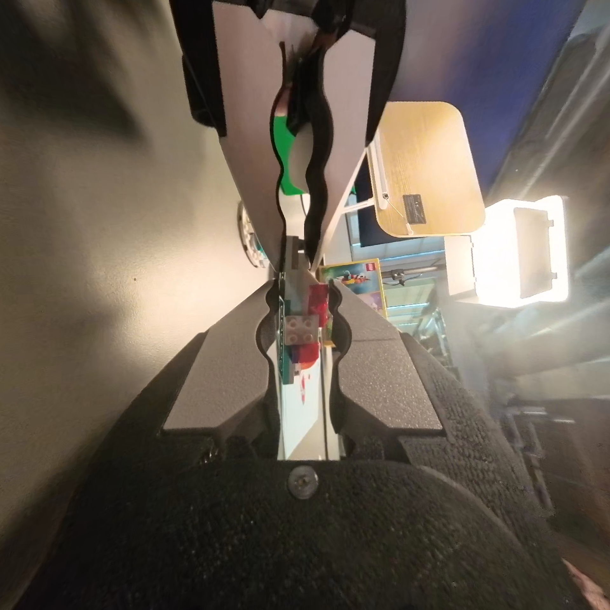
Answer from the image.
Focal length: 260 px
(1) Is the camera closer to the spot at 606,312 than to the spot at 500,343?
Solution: yes
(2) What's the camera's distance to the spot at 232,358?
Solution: around 8.4 cm
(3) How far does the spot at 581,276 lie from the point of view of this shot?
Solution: around 223.2 cm
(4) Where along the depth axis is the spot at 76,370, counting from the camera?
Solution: around 8.4 cm
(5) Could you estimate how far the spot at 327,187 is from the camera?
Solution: around 12.0 cm
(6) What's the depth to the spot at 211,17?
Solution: around 9.0 cm
